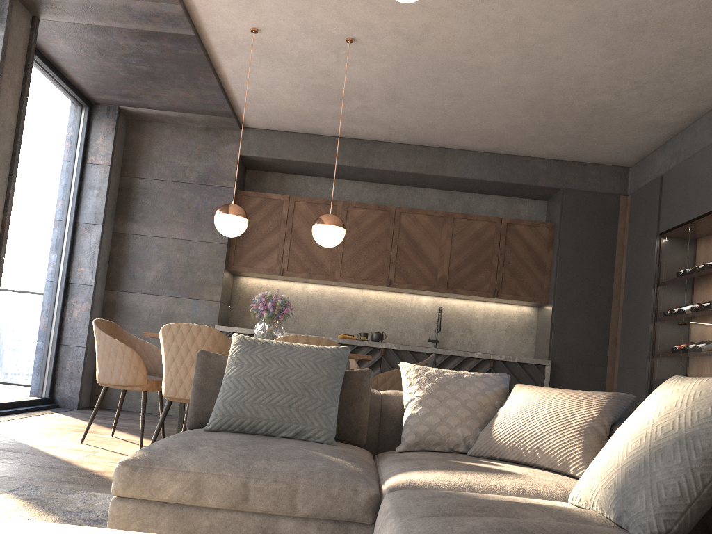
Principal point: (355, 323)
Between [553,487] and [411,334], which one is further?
[411,334]

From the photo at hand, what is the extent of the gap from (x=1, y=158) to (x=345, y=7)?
2618 millimetres

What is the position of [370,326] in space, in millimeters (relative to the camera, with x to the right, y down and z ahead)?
(157, 35, 6771)

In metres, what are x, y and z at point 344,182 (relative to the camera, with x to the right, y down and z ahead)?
(-0.13, -1.58, 6.88)

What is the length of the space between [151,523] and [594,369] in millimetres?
5314

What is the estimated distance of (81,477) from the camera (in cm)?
306

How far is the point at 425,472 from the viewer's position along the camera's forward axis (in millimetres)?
2054

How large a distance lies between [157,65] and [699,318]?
486cm

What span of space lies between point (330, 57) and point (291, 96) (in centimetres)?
88

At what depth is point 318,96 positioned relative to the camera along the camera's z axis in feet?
18.1

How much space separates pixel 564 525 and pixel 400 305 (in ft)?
17.9

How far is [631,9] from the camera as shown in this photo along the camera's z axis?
3792 mm

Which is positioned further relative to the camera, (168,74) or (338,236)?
(168,74)

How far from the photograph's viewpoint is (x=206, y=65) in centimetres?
502

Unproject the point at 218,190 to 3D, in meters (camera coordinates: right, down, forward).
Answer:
(-1.43, -1.38, 6.38)

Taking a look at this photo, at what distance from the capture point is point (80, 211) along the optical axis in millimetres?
6018

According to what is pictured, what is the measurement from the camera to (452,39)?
4.34 metres

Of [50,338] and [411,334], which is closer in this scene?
[50,338]

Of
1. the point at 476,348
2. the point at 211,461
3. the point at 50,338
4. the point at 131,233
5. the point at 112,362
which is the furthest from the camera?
the point at 476,348

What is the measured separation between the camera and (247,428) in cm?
240

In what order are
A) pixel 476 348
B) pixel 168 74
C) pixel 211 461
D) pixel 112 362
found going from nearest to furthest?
pixel 211 461
pixel 112 362
pixel 168 74
pixel 476 348

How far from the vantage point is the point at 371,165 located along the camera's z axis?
21.0 ft

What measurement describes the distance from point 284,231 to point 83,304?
212cm
